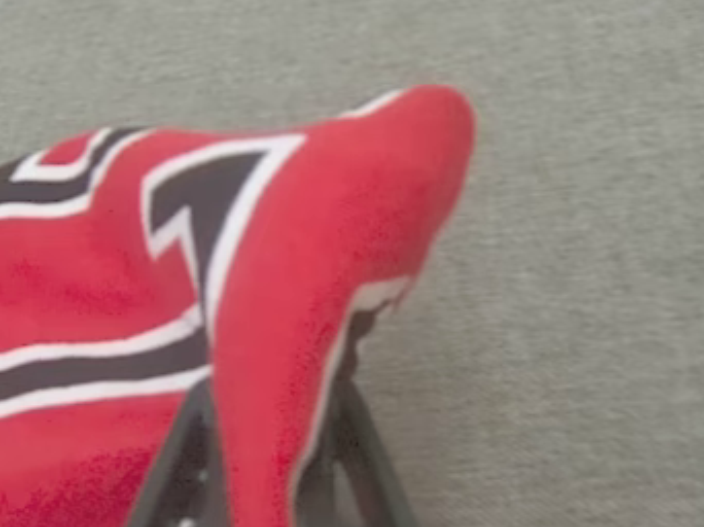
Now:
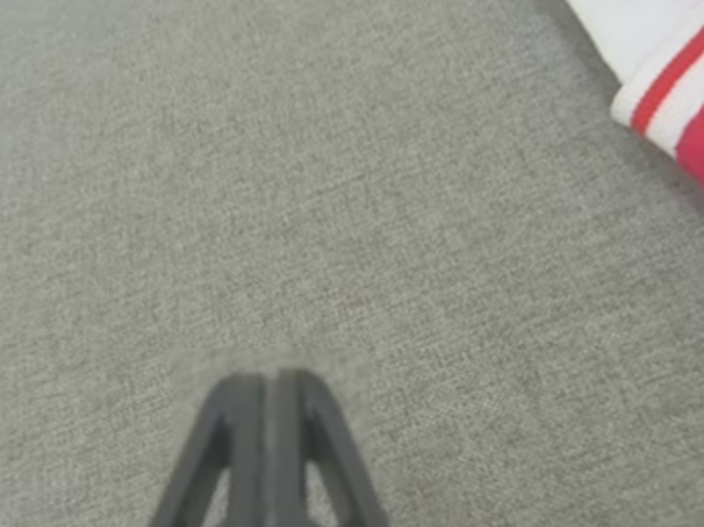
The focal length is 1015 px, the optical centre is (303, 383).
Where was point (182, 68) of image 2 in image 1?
[243, 18]
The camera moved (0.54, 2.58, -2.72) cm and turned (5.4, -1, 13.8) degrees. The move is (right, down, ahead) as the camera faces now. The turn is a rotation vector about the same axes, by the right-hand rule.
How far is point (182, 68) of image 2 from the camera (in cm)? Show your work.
In image 1: (243, 18)
Lens distortion: small
Corrected for the turn = (243, 18) rotated by (-5.4, 1, -13.8) degrees = (190, 144)
Parallax in y = 144 − 68 = 76 px
Pixels from centre = 144 − 383 = -239 px
Depth = (focal length × move down − pixels from centre × move ahead) / parallax = (1015 × 2.58 − (-239) × (-2.72)) / 76 = (2618.7 − 650.08) / 76 = 1968.62 / 76 = 25.9 cm
